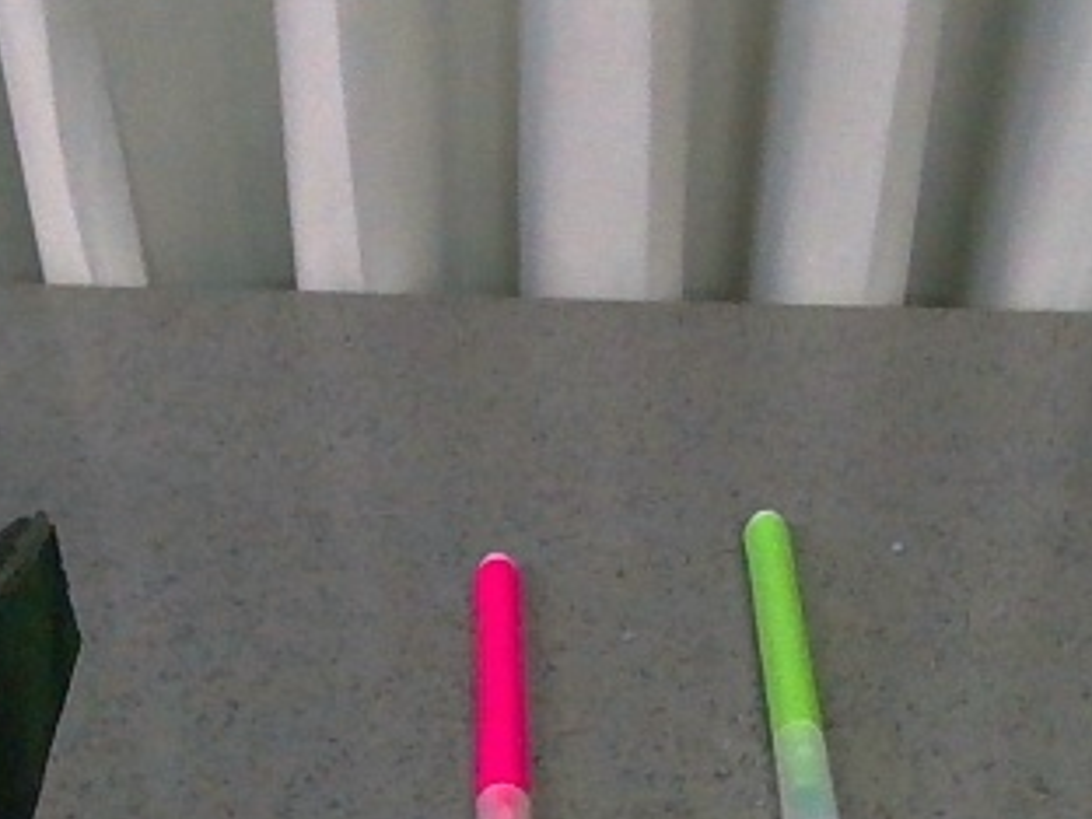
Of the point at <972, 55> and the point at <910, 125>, the point at <972, 55> is higher.
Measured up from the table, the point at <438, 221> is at 0.026 m.
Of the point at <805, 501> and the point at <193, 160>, the point at <805, 501> is lower.
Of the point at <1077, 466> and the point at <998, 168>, the point at <1077, 466> is lower.
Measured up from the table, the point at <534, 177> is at 0.055 m.
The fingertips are 0.266 m off the table.
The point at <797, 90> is 0.101 m above the table.
